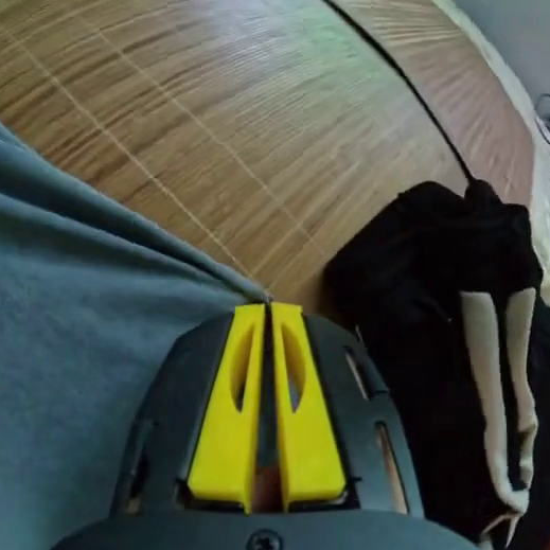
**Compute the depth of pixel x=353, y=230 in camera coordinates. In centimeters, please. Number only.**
24.7

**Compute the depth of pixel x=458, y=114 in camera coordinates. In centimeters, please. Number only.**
42.1

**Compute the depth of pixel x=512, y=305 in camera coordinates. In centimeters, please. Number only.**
21.9

